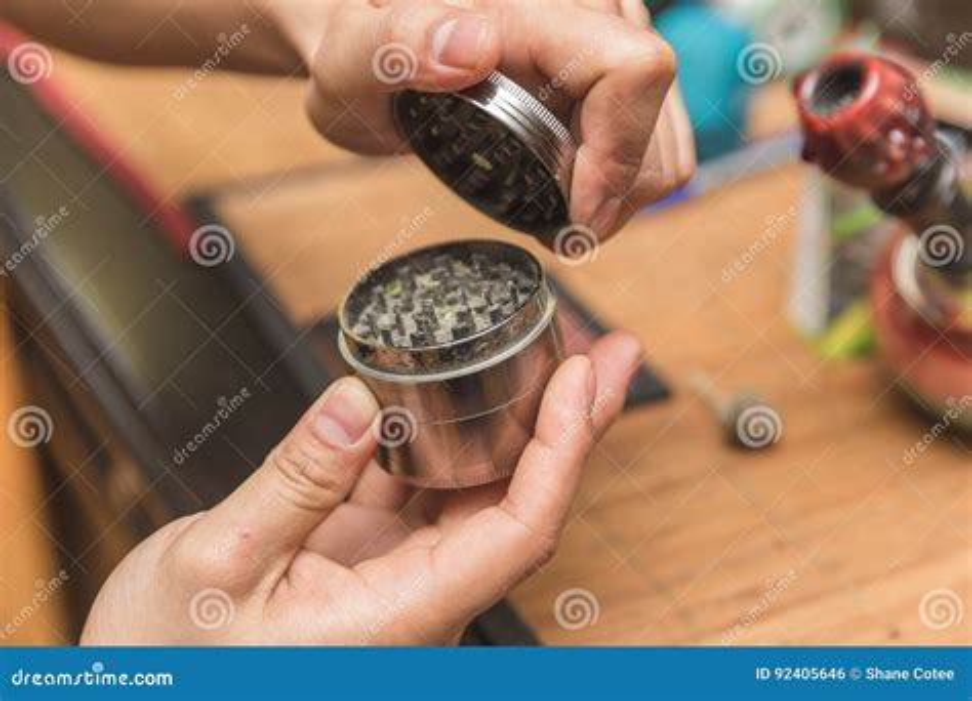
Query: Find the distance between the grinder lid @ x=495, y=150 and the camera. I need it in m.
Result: 0.450 m
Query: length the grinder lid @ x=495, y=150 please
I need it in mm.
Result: 55 mm
